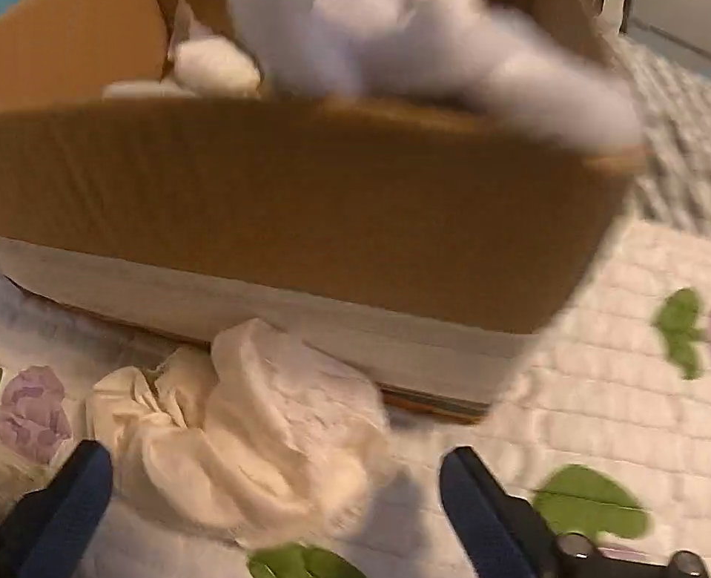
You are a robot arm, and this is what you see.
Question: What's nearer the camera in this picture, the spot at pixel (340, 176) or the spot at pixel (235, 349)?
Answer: The spot at pixel (340, 176)

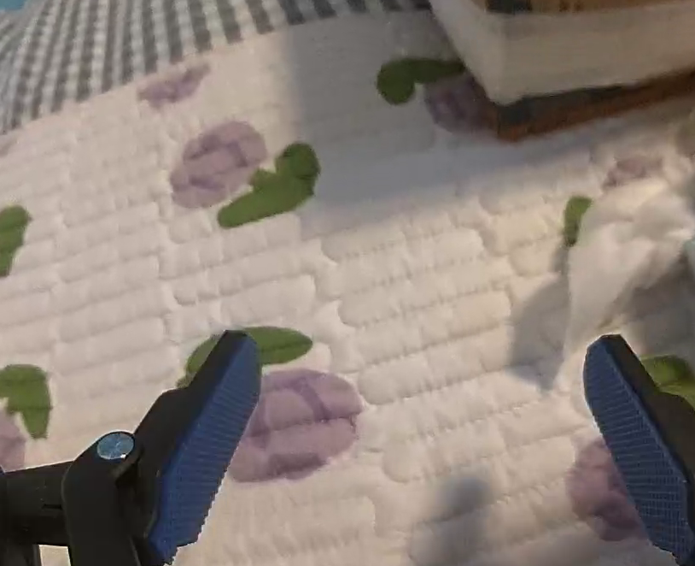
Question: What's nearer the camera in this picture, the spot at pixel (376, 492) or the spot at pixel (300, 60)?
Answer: The spot at pixel (376, 492)

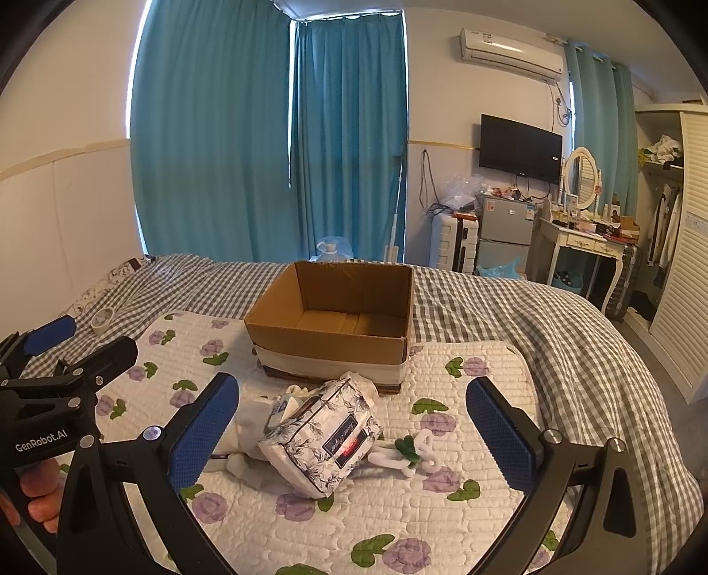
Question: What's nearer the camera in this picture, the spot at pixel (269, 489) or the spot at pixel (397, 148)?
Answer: The spot at pixel (269, 489)

